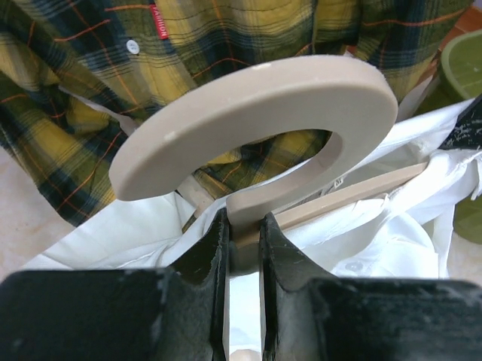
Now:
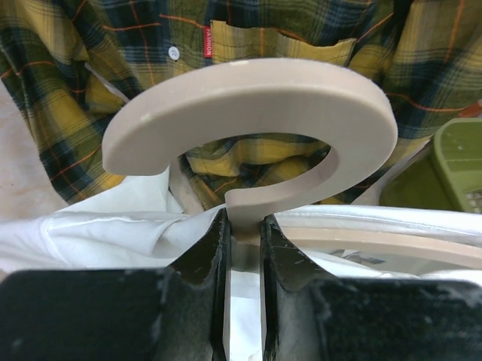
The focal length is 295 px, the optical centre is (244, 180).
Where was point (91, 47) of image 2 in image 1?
[57, 68]
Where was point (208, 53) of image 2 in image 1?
[164, 34]
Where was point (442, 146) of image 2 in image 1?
[454, 72]
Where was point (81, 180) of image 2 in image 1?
[87, 204]
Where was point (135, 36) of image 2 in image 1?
[90, 40]
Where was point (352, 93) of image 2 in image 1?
moved
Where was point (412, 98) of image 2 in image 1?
[400, 18]
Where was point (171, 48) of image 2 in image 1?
[128, 42]
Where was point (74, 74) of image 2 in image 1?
[47, 99]
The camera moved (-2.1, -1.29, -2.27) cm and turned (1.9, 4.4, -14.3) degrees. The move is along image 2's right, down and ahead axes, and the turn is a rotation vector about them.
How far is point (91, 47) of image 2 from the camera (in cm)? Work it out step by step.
Match in image 1: (57, 68)
Lens distortion: small
Corrected for the turn = (57, 68) rotated by (-1.9, -4.4, 14.3) degrees = (61, 27)
Disparity in x = 61 - 91 = -30 px
Pixels from centre = 61 - 244 = -183 px
Depth = (focal length · move right - pixels from centre · move ahead) / disparity = (295 · (-2.1) - (-183) · (-2.27)) / (-30) = (-619.5 - 415.41) / (-30) = -1034.91 / (-30) = 34.5 cm
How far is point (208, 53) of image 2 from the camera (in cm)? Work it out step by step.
Match in image 1: (164, 34)
Lens distortion: small
Corrected for the turn = (164, 34) rotated by (-1.9, -4.4, 14.3) degrees = (179, 25)
Disparity in x = 179 - 208 = -29 px
Pixels from centre = 179 - 244 = -65 px
Depth = (focal length · move right - pixels from centre · move ahead) / disparity = (295 · (-2.1) - (-65) · (-2.27)) / (-29) = (-619.5 - 147.55) / (-29) = -767.05 / (-29) = 26.4 cm
